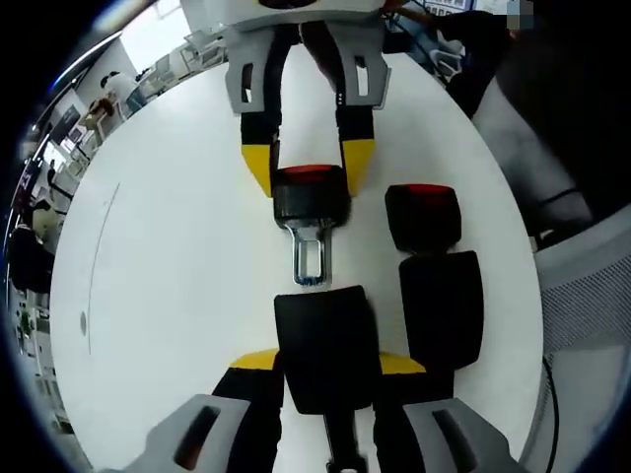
Find the distance between the spot at <216, 277> and the camera. Roughly is fine.
roughly 15 cm
Check whether the distance from the camera to the spot at <437, 197> is below 10 cm.
no
How far does the camera sit from the spot at <229, 300>? Roughly is fine.
roughly 14 cm
If you stretched a string from the spot at <487, 170> straight to the spot at <229, 300>, how long would it be? Roughly is fine.
roughly 28 cm
Judge whether the spot at <321, 80> lies more than 40 cm away from the camera.
no
distance from camera to the spot at <372, 132>? Roughly is fine.
roughly 12 cm
Estimate depth: the spot at <487, 170>. Roughly is fine.
roughly 16 cm
